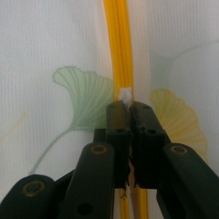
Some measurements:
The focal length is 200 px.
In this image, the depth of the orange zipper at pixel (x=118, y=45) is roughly 9.8cm.
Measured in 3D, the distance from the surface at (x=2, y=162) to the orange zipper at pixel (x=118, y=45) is 8.6cm.
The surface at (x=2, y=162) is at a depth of 10.4cm.
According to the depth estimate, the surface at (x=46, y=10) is 11.3cm from the camera.
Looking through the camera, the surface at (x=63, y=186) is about 6.4cm away.
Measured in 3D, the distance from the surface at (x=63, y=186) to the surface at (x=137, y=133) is 3.4cm.
